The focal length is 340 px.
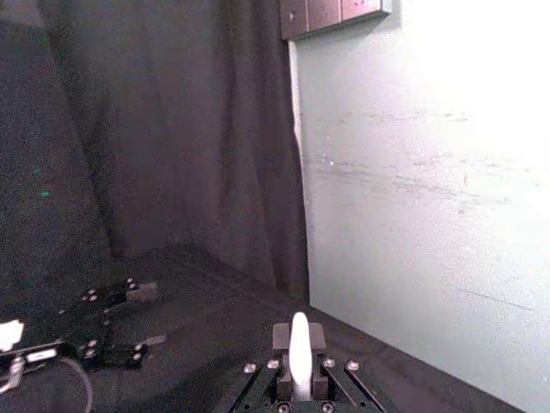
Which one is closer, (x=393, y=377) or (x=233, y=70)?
(x=393, y=377)

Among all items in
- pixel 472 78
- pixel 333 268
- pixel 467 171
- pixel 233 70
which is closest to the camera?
pixel 472 78

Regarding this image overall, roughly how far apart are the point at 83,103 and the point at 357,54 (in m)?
0.574

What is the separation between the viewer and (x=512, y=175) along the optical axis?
559mm

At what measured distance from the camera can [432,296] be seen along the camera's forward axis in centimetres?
71.9

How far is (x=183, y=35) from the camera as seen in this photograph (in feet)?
2.436

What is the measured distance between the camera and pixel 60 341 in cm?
32.6

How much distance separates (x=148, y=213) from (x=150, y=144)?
0.167 meters

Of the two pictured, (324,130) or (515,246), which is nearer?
(515,246)

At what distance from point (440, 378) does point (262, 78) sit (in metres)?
0.705

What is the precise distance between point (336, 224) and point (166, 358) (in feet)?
1.761

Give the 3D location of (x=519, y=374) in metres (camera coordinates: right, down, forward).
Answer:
(0.458, 0.314, 0.629)

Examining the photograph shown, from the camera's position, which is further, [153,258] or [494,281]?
[153,258]

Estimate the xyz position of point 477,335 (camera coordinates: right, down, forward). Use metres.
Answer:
(0.404, 0.255, 0.667)

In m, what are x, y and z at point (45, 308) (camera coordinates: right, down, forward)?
(-0.424, 0.188, 0.621)

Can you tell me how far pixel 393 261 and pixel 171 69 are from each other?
0.662 m

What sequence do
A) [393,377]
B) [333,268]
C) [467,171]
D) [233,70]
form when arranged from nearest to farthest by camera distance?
[393,377] < [467,171] < [233,70] < [333,268]

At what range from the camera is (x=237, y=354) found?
457mm

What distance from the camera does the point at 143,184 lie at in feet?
2.619

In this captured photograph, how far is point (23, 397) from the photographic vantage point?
41.1 cm

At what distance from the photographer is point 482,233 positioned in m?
0.615

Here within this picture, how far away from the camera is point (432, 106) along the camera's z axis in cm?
62.6

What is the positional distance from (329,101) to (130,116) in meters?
0.452
